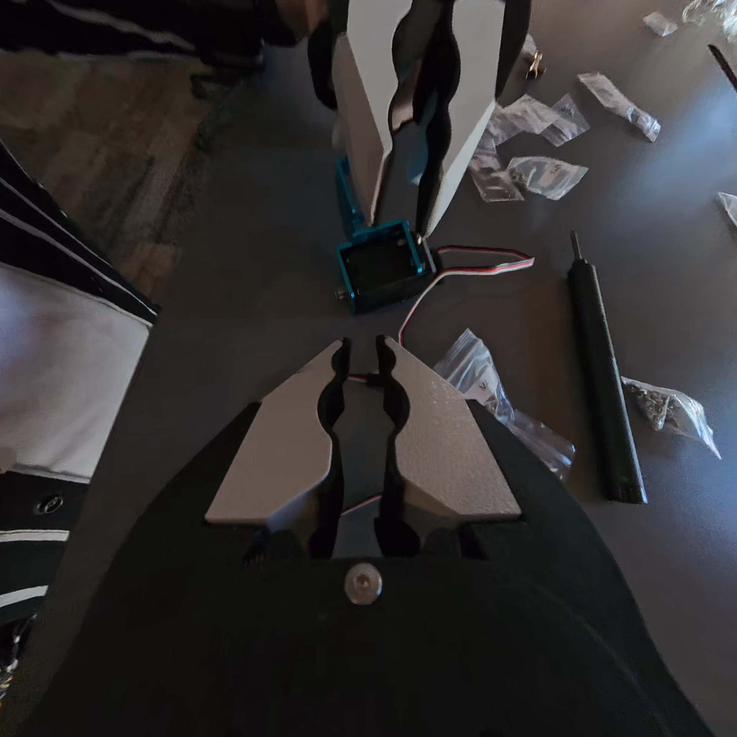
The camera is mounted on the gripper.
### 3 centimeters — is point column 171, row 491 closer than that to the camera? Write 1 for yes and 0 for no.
0

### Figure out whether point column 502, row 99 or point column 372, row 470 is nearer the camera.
point column 372, row 470

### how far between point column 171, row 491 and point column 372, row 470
9.7 centimeters

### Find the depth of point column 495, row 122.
27.6 centimeters

